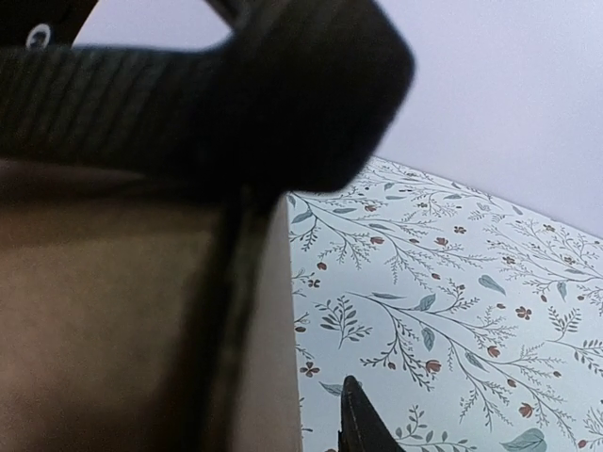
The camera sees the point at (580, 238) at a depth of 320 mm.
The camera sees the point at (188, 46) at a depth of 571 mm.
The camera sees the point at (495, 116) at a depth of 392 mm.
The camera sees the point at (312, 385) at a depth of 196 mm.
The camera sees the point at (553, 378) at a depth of 170 mm.
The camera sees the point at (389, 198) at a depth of 433 mm.
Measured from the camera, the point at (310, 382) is 198 mm away.
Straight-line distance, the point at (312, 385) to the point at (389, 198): 299 mm.
